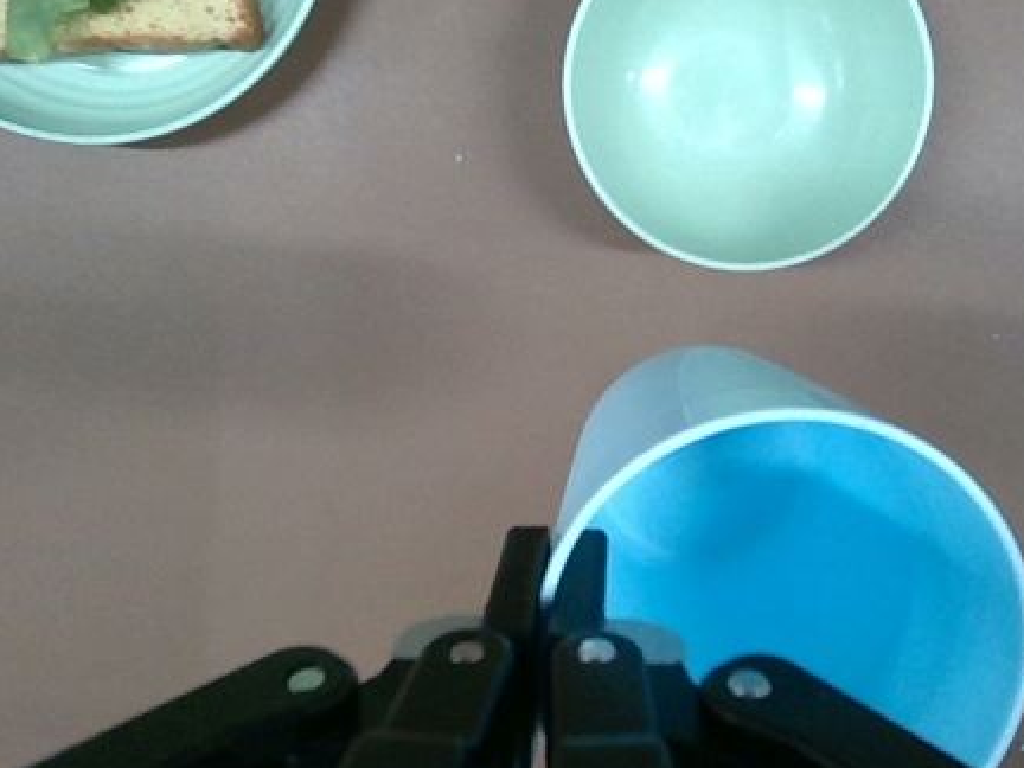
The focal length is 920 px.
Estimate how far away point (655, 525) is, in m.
0.221
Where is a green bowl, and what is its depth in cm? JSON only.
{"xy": [747, 81], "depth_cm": 37.7}
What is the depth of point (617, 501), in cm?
22.1
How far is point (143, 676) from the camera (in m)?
0.414
